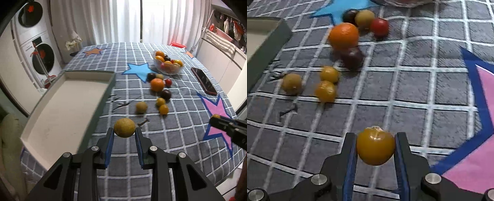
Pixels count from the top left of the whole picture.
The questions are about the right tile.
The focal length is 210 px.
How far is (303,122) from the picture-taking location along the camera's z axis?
8.82 inches

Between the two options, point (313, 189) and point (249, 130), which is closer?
point (313, 189)

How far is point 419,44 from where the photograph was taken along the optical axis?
0.758 ft

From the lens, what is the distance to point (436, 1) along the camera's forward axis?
26.8cm

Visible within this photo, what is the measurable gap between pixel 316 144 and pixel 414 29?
0.18 meters

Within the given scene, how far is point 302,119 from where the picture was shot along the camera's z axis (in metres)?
0.23

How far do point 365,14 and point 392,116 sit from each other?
0.14m

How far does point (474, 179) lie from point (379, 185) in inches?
3.17

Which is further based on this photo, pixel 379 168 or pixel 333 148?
pixel 333 148

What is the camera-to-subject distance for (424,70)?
0.21m

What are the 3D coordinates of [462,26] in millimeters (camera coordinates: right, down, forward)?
(115, -91, 232)

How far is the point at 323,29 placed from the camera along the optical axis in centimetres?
30.3

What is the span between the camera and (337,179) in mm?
78

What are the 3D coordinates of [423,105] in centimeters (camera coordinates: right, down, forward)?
(5.0, 0.5, 19.5)

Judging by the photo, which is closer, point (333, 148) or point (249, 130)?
point (333, 148)

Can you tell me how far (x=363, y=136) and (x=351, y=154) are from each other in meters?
0.02

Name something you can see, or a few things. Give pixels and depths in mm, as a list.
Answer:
- small orange fruit (375,146): 107 mm

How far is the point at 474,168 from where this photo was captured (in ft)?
0.50
